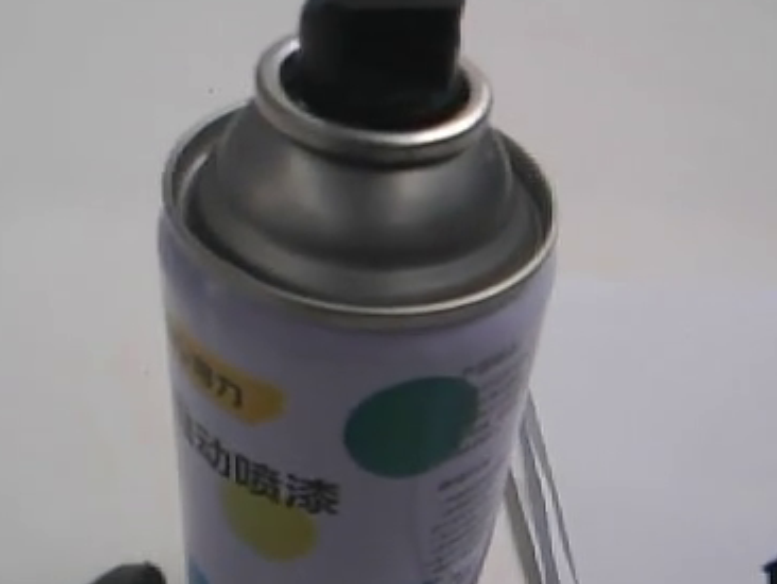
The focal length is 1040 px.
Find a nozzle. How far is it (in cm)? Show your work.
Position in the image: (378, 60)
Edges: (299, 20), (457, 62)
Apparent size = √((457 - 299)² + (62 - 20)²) = 163 px
Physical size ≈ 2.1 cm
Distance from the camera = focal length · physical size / apparent size = 1040 · 2.1 / 163 = 13.4 cm
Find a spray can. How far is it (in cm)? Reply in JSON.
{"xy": [359, 232], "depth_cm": 13.7}
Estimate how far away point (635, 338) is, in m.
0.336
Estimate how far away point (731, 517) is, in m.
0.287
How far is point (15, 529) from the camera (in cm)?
25.8
